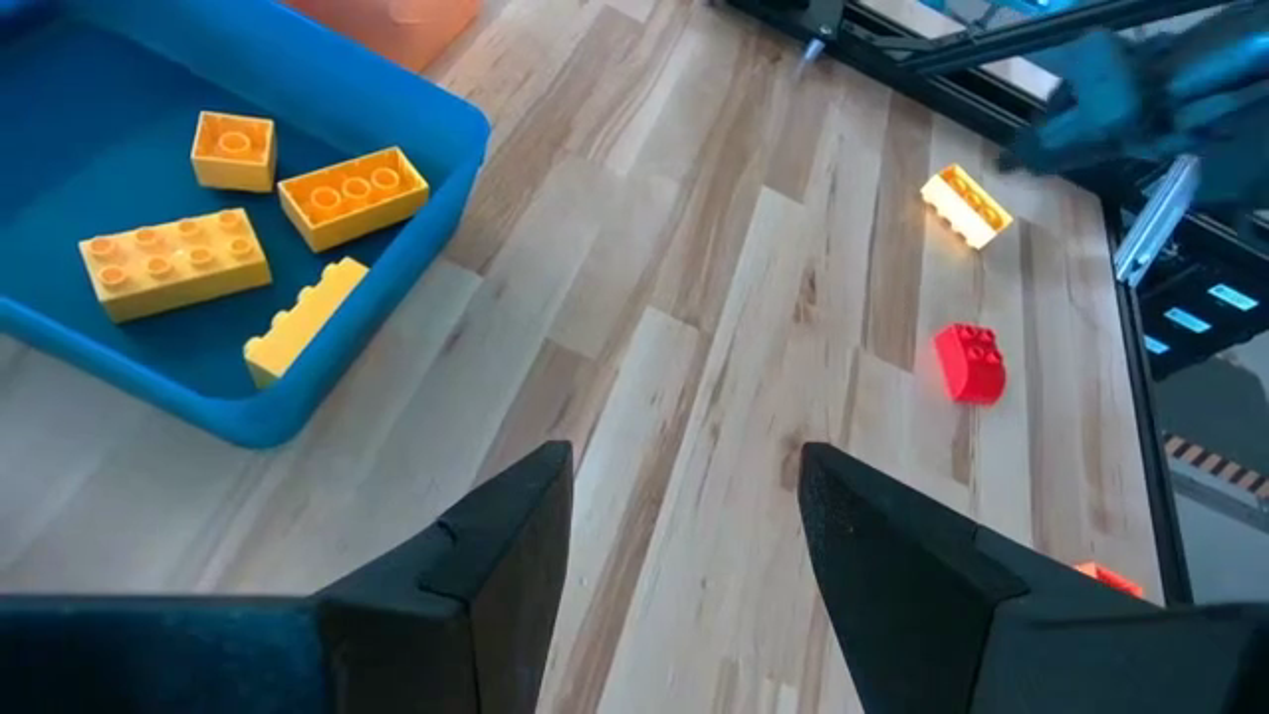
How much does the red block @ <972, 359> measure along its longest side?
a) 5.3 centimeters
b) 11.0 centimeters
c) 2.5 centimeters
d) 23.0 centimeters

a

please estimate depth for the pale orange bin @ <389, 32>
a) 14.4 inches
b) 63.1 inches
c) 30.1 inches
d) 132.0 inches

a

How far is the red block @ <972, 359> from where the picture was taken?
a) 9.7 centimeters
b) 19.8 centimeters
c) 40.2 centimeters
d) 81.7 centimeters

c

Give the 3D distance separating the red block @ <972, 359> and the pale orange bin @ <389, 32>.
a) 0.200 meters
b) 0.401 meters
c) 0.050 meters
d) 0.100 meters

b

